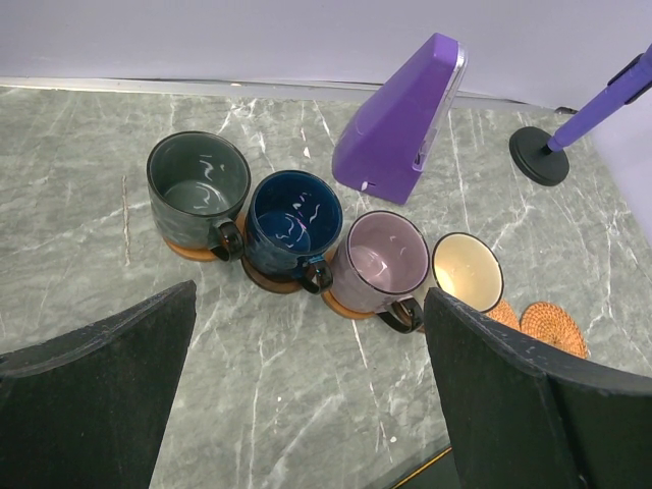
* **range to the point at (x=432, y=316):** 14 cm
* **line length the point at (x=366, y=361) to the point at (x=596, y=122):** 47 cm
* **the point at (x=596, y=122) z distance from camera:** 56 cm
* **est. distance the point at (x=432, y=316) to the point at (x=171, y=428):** 31 cm
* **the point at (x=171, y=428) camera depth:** 35 cm
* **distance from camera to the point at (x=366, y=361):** 44 cm
